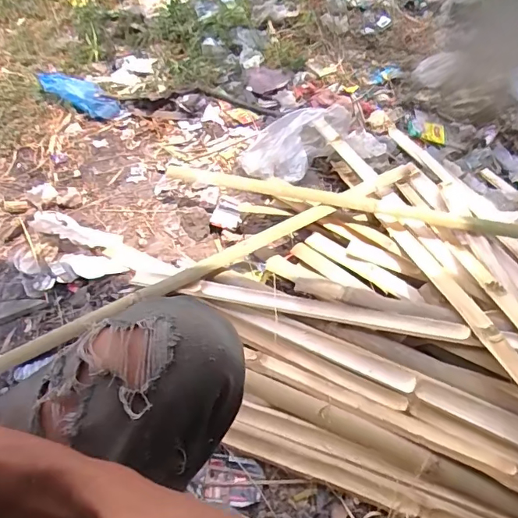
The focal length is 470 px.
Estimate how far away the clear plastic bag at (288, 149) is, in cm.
124.2
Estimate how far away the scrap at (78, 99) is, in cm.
134.1
